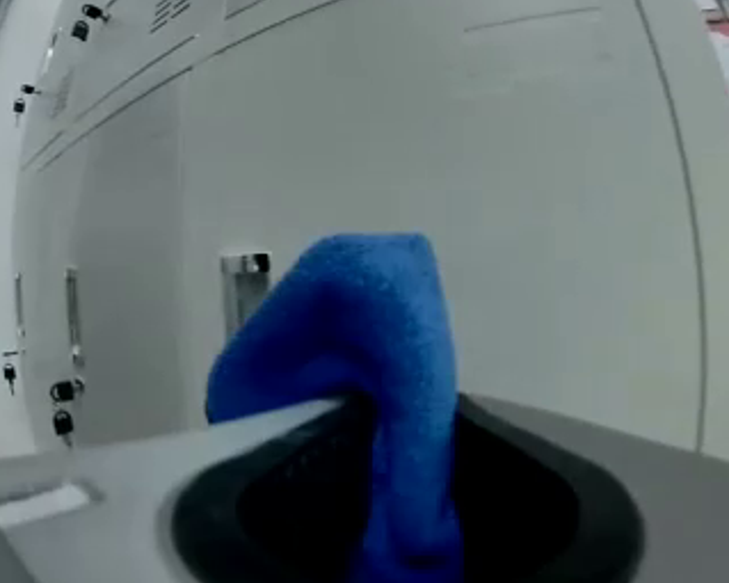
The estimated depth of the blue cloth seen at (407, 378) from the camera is 9.5 centimeters.
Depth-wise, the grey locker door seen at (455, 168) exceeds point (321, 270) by 4.2 centimeters.
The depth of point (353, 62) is 16.1 centimeters.
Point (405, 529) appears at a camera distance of 9.6 centimeters.
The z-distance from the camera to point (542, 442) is 7.4 centimeters.
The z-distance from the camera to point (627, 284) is 11.6 centimeters.
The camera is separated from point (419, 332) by 9.7 centimeters.
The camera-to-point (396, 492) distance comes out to 9.7 centimeters.
